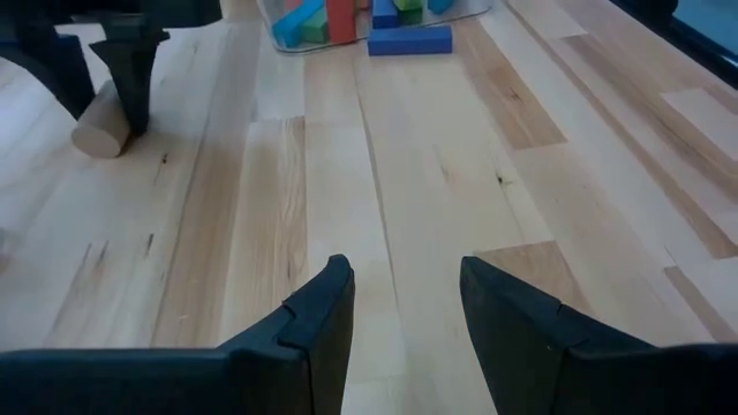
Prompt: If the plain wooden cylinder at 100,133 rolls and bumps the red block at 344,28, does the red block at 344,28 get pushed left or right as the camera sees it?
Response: right

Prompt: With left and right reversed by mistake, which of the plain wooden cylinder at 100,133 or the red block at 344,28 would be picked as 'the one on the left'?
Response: the red block

